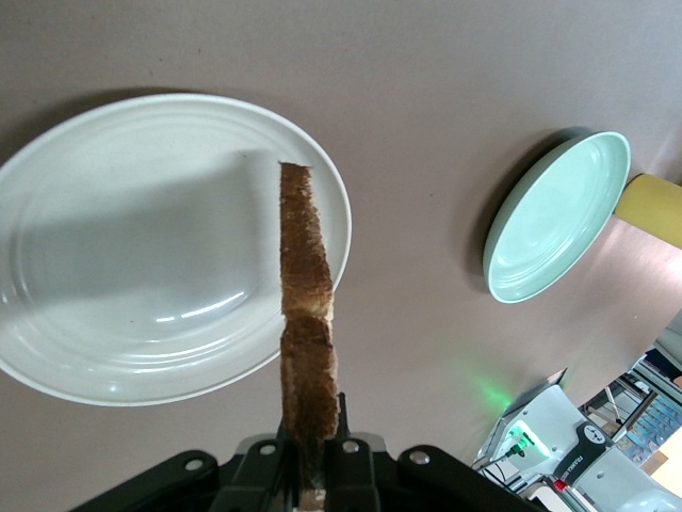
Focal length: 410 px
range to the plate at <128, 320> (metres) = 0.232
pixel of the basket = not in the image
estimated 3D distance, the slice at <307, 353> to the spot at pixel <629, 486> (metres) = 0.830
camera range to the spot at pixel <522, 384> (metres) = 0.759
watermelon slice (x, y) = not in this picture
